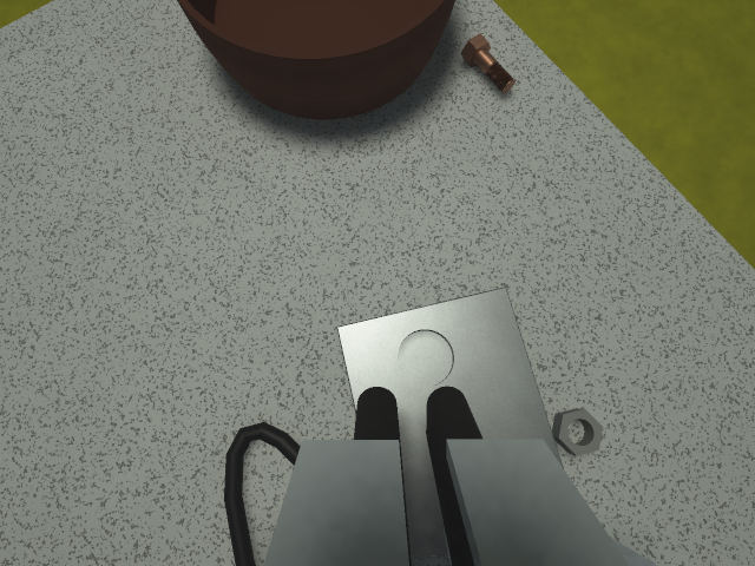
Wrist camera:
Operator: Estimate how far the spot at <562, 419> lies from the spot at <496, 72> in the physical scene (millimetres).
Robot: 162 mm
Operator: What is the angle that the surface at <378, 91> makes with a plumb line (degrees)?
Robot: 11°
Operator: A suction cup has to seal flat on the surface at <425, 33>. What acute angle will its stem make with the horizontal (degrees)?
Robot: 3°
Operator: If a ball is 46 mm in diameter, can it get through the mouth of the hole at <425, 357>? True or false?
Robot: false
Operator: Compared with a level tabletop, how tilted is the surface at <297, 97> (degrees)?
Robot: 81°
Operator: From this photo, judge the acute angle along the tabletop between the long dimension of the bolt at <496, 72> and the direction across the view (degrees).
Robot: 54°
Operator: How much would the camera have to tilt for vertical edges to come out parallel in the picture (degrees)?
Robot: 76°
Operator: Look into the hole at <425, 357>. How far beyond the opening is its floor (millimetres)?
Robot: 4 mm
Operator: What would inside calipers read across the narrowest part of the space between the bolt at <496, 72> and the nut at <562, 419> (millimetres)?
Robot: 150 mm
